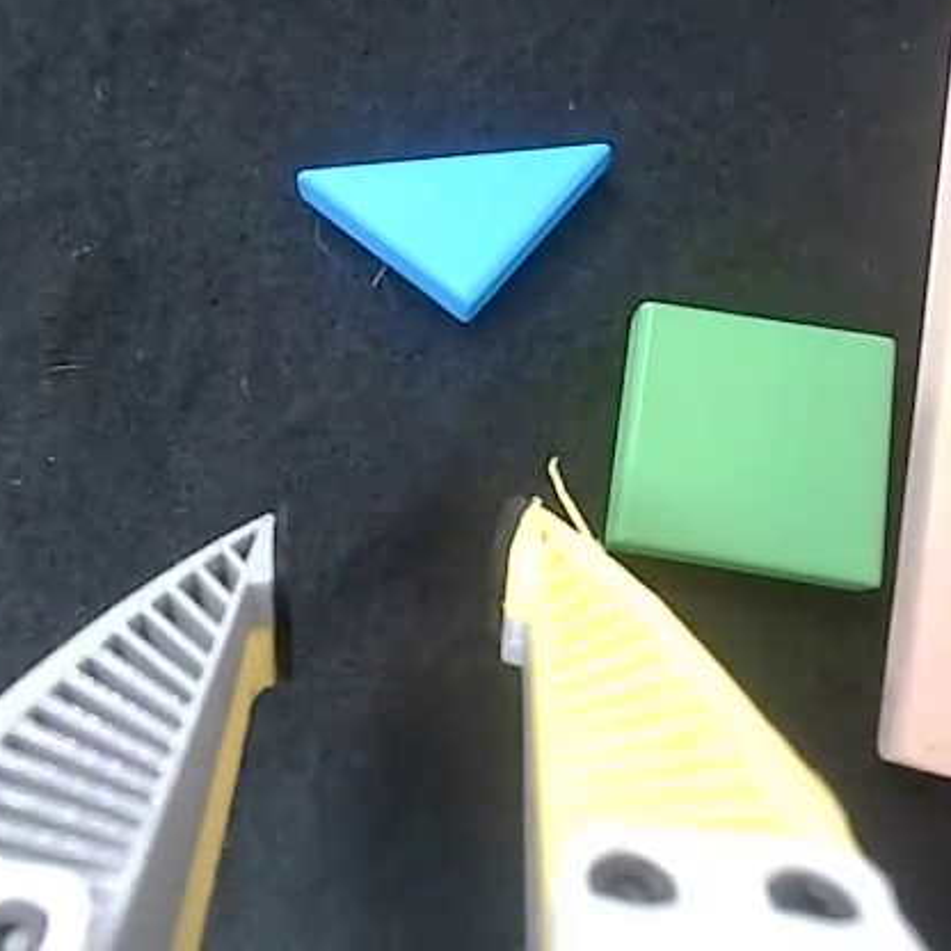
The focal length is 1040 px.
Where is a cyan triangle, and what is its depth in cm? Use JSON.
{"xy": [460, 216], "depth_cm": 15.6}
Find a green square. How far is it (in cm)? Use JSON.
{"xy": [760, 446], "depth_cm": 14.1}
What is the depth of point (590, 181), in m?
0.159
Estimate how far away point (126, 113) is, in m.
0.174
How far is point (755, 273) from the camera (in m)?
0.157
